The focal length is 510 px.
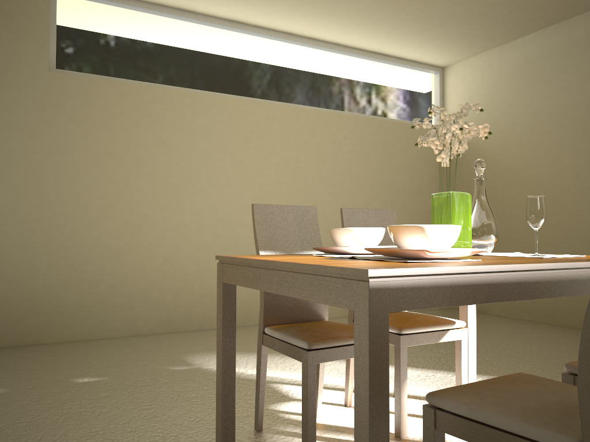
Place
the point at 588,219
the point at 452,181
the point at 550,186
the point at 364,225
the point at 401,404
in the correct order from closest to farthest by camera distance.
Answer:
the point at 401,404, the point at 364,225, the point at 588,219, the point at 550,186, the point at 452,181

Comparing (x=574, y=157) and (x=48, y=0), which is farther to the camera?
(x=574, y=157)

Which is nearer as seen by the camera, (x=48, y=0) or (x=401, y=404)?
(x=401, y=404)

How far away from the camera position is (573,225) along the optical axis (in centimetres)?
490

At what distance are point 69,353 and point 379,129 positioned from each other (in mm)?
3864

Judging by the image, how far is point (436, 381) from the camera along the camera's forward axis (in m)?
3.06

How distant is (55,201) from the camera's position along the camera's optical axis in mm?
4139

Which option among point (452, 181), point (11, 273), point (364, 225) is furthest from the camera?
point (452, 181)

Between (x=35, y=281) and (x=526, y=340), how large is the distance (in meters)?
4.06

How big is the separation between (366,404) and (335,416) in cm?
139

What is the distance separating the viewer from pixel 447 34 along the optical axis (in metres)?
5.36

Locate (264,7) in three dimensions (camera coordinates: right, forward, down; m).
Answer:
(-0.29, 4.74, -1.98)

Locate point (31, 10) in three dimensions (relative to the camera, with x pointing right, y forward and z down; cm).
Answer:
(-211, 409, -169)

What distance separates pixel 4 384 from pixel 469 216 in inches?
108

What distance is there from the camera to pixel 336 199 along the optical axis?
5.47m

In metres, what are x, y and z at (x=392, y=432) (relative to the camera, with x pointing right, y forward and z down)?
(0.43, 2.26, 0.94)

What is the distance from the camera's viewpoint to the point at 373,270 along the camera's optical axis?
1174mm

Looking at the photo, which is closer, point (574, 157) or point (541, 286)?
point (541, 286)

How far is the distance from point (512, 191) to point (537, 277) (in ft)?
14.4

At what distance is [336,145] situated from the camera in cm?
549

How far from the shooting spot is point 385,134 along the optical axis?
5.81 metres

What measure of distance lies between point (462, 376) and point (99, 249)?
10.3ft

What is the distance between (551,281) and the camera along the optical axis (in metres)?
1.50
